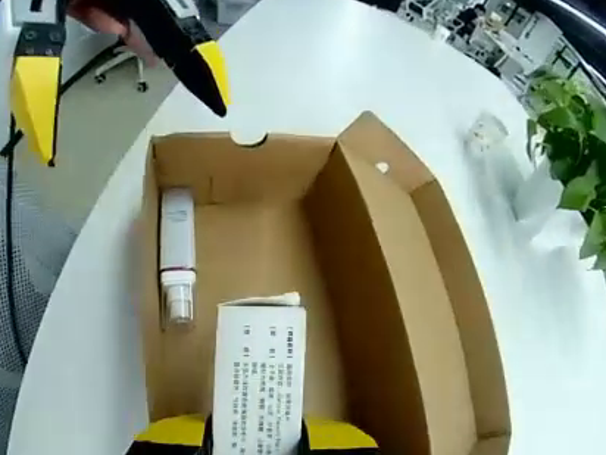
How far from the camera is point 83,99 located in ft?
4.601

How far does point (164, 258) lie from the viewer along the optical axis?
0.718 ft

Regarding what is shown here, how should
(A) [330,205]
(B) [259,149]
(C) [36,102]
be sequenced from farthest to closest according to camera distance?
(A) [330,205] → (B) [259,149] → (C) [36,102]

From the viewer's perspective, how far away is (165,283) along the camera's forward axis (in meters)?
0.211

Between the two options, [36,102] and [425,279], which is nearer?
[36,102]

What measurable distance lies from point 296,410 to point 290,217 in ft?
0.776

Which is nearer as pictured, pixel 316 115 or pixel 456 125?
pixel 316 115

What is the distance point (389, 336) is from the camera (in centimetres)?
19.8

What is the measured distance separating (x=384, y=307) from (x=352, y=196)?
0.292 feet

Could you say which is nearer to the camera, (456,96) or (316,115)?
(316,115)

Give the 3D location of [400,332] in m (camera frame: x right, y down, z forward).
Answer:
(0.065, 0.065, 0.187)

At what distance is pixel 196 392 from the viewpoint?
19.7cm

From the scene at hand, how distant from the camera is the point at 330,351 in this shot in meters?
0.249

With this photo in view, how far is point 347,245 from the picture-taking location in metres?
0.251

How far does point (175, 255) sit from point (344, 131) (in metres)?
0.172

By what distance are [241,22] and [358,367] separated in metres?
0.707

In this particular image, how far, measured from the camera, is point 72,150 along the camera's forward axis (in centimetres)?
120.0

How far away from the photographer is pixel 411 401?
0.554 feet

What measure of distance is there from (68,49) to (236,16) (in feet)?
3.911

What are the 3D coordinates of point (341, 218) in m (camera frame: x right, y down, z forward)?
(0.033, -0.008, 0.260)

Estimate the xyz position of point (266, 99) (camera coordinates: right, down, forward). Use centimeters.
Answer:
(-4.6, -18.7, 42.3)

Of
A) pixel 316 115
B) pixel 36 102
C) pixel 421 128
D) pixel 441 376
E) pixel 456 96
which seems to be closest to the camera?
pixel 36 102

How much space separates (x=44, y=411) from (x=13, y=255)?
0.130 meters
